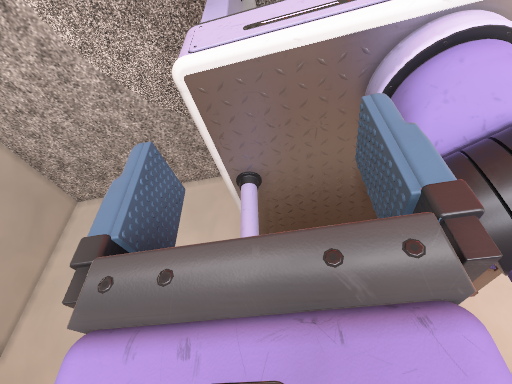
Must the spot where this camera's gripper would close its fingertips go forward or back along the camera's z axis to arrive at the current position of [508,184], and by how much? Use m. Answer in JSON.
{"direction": "forward", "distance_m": 0.082}

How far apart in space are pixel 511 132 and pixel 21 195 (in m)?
2.281

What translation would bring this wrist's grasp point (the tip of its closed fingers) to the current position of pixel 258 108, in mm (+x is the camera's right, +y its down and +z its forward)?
(2, -106, 265)

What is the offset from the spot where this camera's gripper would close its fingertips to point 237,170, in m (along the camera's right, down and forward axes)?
(-0.037, -0.021, 0.369)

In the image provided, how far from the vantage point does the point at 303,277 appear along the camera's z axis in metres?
0.060

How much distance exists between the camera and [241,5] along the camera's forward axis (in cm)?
85.5

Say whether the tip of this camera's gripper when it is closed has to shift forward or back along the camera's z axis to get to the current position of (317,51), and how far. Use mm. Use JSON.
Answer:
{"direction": "forward", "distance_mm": 203}

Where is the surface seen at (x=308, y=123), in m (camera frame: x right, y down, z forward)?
(0.085, -0.110, 0.419)

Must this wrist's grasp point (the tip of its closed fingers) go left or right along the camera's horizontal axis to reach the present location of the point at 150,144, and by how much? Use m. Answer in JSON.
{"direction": "left", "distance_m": 0.051}

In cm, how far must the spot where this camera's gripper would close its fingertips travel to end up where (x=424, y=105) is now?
26.1

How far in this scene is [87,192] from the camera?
6.621ft

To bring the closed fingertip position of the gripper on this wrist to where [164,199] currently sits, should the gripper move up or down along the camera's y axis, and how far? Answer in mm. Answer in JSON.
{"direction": "down", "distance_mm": 24}

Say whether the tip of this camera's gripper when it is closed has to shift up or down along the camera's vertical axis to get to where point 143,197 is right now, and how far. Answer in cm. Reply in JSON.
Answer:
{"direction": "down", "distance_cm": 2.3}

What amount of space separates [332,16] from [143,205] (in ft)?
1.084

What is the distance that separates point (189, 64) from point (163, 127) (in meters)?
1.325

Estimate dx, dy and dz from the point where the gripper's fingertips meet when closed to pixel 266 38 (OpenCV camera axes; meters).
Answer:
(0.012, -0.171, 0.195)

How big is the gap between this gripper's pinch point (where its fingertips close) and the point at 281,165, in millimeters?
367

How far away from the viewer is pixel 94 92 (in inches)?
54.22

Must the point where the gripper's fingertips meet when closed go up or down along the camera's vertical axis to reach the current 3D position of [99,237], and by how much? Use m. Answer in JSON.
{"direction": "down", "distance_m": 0.036}

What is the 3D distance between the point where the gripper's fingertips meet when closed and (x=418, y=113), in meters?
0.259
